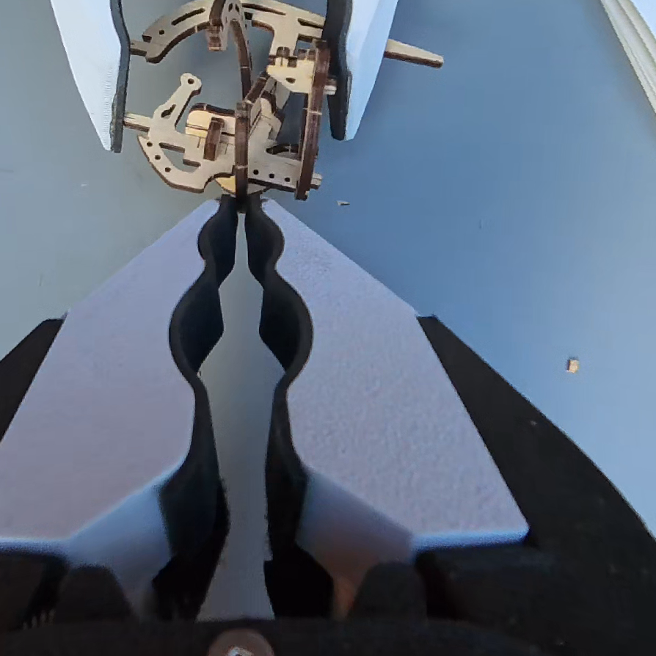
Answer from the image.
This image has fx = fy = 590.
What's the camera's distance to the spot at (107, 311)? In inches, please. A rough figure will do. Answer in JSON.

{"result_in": 4}

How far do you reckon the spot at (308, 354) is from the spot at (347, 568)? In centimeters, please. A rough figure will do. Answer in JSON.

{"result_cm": 3}

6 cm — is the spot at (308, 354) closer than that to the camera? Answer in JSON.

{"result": false}

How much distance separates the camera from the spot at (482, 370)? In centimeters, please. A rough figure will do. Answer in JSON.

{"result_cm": 9}

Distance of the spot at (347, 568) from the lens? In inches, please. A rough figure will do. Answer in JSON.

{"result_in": 3}

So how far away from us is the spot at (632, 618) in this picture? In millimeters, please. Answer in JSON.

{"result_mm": 66}

